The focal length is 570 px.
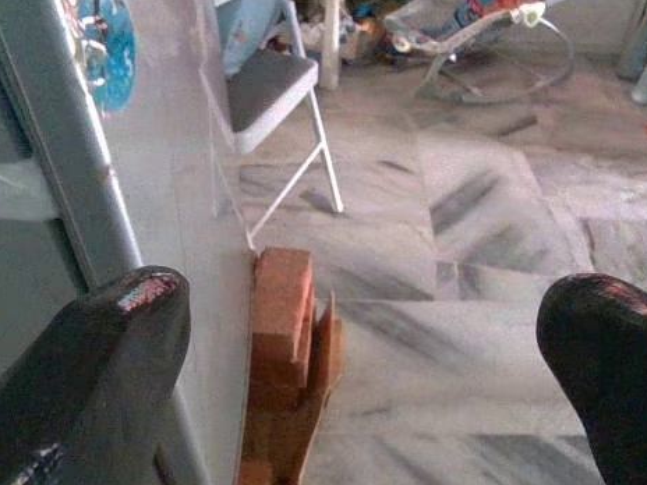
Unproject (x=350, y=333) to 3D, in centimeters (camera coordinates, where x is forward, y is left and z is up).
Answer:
(112.0, -5.3, -18.2)

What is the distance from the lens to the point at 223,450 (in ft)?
1.94

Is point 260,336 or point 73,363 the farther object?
point 260,336

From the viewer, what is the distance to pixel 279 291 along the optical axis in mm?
933

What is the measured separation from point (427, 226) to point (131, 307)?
4.447 feet

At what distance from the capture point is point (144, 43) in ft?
1.30

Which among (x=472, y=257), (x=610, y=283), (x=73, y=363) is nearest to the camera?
(x=73, y=363)

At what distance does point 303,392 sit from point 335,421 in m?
0.08

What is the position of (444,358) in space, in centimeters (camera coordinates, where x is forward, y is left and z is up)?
(107.3, -22.9, -22.3)

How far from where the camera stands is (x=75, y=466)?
61mm

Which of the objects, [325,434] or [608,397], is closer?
[608,397]

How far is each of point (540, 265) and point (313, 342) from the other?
59.4 cm

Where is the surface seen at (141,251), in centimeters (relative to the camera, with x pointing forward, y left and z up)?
(36.9, 11.7, -0.6)

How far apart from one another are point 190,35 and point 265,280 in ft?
1.58

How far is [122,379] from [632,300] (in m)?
0.07

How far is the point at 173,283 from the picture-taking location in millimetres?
97

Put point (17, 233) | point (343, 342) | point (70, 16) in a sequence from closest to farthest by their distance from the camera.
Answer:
1. point (70, 16)
2. point (17, 233)
3. point (343, 342)

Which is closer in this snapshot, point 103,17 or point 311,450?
point 103,17

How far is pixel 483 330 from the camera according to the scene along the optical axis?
1131 millimetres

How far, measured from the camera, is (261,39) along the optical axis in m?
1.20

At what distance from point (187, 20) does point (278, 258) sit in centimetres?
51.8

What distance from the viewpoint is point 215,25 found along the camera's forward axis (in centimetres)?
69.4

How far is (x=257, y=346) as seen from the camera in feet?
2.87
